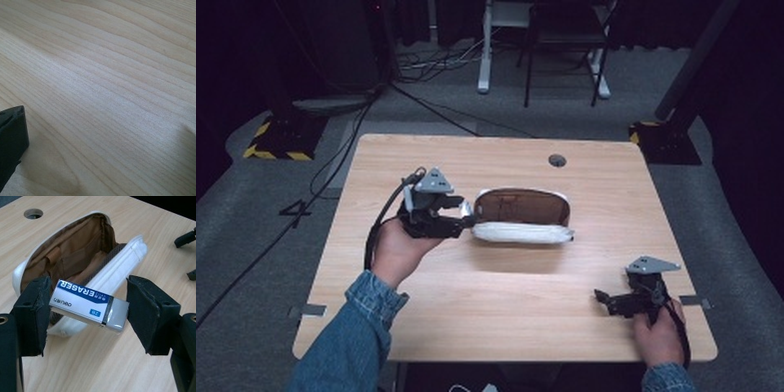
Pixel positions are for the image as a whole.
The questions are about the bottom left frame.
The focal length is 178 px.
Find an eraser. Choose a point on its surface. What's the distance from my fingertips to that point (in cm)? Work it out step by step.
Where the fingertips would meet: at (84, 286), depth ≈ 10.8 cm
Eraser: at (87, 305), depth ≈ 9.0 cm
Ahead = object depth − fingertip depth = 9.0 − 10.8 = -1.8 cm
Right of the fingertips ≈ 0.1 cm
Down from the fingertips ≈ 1.0 cm
Distance = √(ahead² + right² + down²) = √((-1.8)² + 0.1² + 1.0²) = 2.1 cm
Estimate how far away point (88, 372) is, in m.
0.246
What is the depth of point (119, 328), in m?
0.089
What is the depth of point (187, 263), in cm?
37.8
